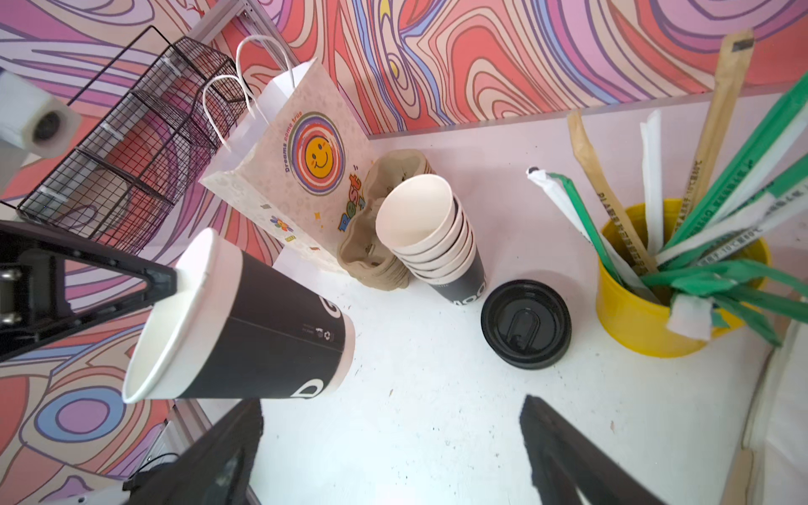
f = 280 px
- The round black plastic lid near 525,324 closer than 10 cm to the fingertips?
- no
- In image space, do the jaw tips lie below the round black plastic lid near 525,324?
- yes
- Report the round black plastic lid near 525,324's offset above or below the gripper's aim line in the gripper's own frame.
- 12.9 cm down
